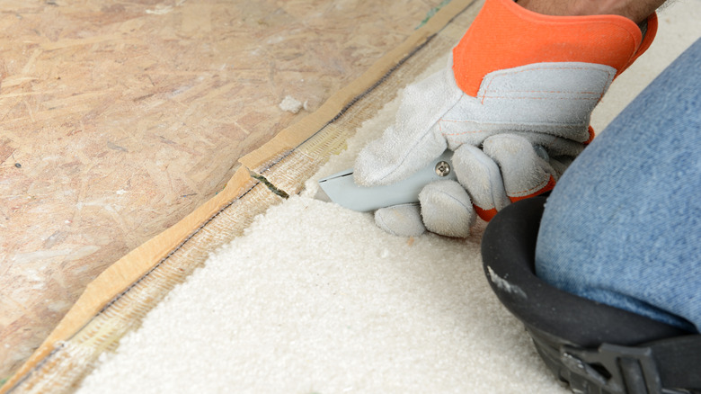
Judging by eye, the blue jeans are 37 cm from the camera.
A string stretched from the blue jeans at (635, 207) to the glove finger at (409, 133) would measure 18 cm.
The spot at pixel (174, 130) is at a depth of 60 cm.
